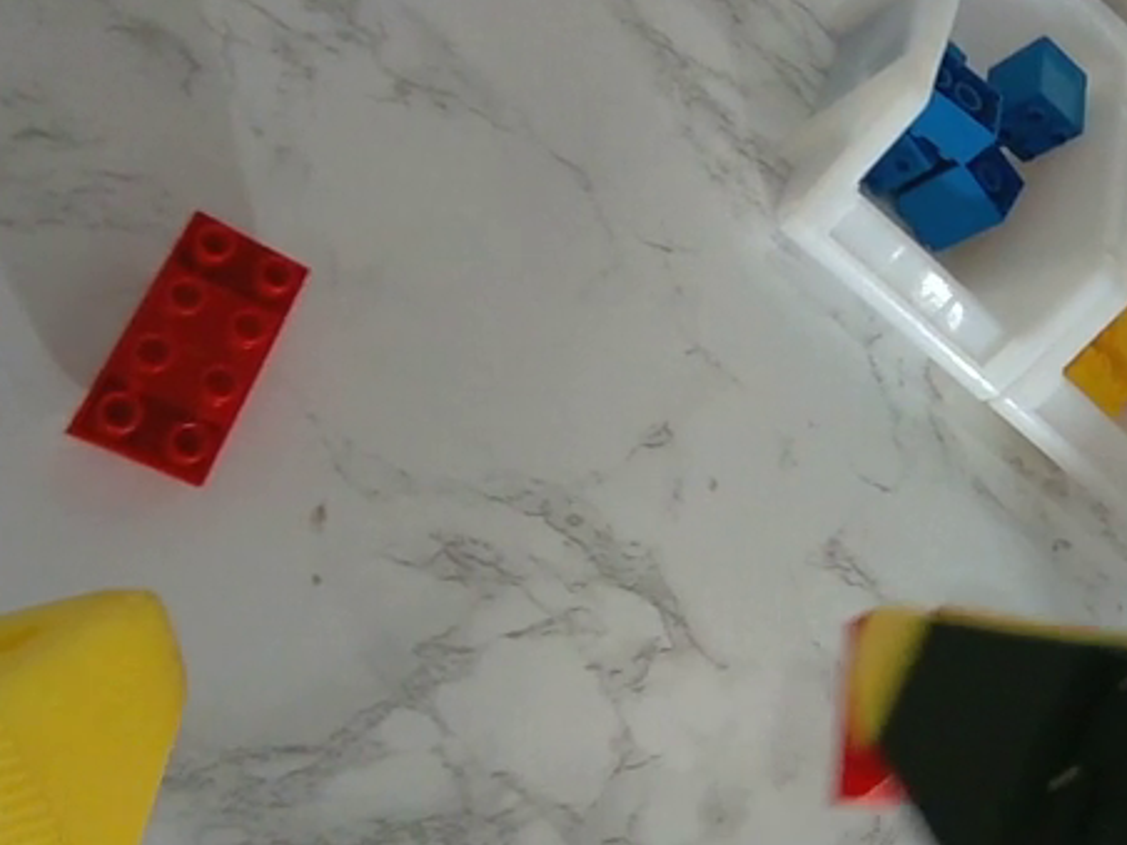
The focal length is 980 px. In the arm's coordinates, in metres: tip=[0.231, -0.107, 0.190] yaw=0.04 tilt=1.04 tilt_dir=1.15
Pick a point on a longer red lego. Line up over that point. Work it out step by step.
Longer red lego: at (165, 402)
Spot straight below the gripper: (214, 678)
Offset right in the image ≈ -0.026 m
Offset up in the image ≈ 0.060 m
Image right, in the arm's axes = (cos(yaw), sin(yaw)) = (cos(0.04), sin(0.04)) = (0.999, 0.040)
Image up, in the arm's axes = (-sin(yaw), cos(yaw)) = (-0.040, 0.999)
Move = offset right × image right + offset up × image up = -0.026 × (0.999, 0.040) + 0.060 × (-0.040, 0.999) = (-0.028, 0.059) m
New position = tip + move = (0.231, -0.107) + (-0.028, 0.059) = (0.203, -0.048) m
Length of the move = √((-0.028)² + 0.059²) = 0.065 m
Lined up before moving (within 0.02 m)? 0.065 ≥ 0.02, so no
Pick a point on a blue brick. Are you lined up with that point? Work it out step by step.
Blue brick: at (1040, 83)
Spot straight below the gripper: (214, 678)
Offset right in the image ≈ 0.279 m
Offset up in the image ≈ 0.252 m
Image right, in the arm's axes = (cos(yaw), sin(yaw)) = (cos(0.04), sin(0.04)) = (0.999, 0.040)
Image up, in the arm's axes = (-sin(yaw), cos(yaw)) = (-0.040, 0.999)
Move = offset right × image right + offset up × image up = 0.279 × (0.999, 0.040) + 0.252 × (-0.040, 0.999) = (0.269, 0.263) m
New position = tip + move = (0.231, -0.107) + (0.269, 0.263) = (0.500, 0.156) m
Length of the move = √(0.269² + 0.263²) = 0.376 m
Lined up (within 0.02 m)? 0.376 ≥ 0.02, so no
